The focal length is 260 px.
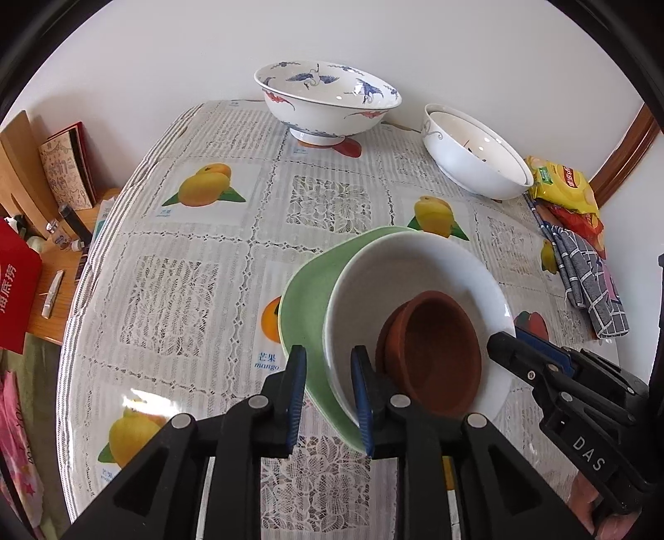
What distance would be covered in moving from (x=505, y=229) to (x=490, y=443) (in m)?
0.324

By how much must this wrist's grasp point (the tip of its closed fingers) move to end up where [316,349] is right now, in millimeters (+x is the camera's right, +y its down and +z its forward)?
(-6, -3, 2)

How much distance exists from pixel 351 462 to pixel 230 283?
15.9 cm

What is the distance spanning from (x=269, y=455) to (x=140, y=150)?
1.915 feet

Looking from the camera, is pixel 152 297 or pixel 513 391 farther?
pixel 513 391

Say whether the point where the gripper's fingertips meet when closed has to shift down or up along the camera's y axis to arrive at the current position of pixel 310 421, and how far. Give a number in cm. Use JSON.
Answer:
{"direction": "down", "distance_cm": 5.4}

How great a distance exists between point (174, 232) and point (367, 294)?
17.8cm

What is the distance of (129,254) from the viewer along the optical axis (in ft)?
0.584

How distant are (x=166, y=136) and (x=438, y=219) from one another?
1.227 feet

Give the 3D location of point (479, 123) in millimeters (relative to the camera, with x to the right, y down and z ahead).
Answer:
(267, -290, 320)

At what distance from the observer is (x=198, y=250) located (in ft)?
0.632

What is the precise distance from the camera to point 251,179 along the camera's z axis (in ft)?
0.778

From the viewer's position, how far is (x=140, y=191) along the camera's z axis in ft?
0.684

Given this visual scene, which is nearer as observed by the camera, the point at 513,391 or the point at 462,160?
the point at 513,391

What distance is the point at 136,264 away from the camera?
176mm

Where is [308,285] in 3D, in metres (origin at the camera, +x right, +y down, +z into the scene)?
(-0.012, -0.002, 0.151)

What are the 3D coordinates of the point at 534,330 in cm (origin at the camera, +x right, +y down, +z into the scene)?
(24.3, 4.9, 22.6)

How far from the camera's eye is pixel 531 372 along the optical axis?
9.8 cm

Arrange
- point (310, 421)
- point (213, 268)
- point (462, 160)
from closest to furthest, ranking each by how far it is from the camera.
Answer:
point (310, 421), point (213, 268), point (462, 160)

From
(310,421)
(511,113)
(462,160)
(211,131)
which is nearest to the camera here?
(310,421)

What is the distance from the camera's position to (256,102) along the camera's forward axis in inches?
12.52

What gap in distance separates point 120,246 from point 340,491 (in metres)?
0.274

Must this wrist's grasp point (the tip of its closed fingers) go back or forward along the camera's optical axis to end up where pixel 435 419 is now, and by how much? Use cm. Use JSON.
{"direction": "back", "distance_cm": 6.1}

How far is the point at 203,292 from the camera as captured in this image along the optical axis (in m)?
0.179

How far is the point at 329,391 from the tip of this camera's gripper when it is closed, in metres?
0.019

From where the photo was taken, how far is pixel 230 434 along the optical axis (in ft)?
0.200

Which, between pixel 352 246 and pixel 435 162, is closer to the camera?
pixel 352 246
